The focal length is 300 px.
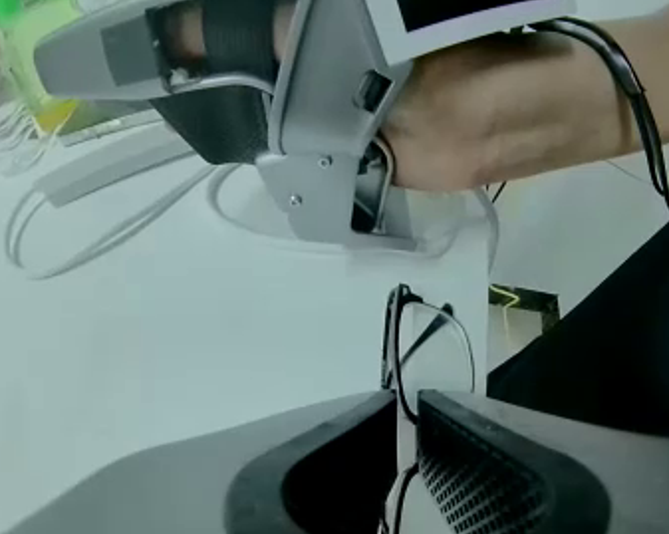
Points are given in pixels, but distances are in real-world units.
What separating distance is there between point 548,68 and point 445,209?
0.12 meters

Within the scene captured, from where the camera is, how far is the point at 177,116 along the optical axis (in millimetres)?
139

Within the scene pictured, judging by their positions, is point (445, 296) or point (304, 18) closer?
point (304, 18)

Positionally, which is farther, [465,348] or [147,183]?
[147,183]

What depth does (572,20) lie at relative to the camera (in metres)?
0.08

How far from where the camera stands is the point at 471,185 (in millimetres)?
108

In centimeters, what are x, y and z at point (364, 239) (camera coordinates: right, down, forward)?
(1.4, -1.3, 14.3)

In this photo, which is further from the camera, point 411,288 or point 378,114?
point 411,288

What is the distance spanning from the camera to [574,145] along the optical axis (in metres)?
0.09

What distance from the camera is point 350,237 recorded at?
143 mm

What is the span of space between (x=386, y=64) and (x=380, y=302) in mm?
113

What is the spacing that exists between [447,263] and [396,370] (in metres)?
0.07

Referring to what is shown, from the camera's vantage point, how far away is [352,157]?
120 millimetres

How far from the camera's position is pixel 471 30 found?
7.3 cm

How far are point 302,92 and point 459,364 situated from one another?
0.446 feet

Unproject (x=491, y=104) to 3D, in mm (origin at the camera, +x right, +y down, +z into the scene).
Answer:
(56, -62, 93)

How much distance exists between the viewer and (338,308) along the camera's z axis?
0.16 meters
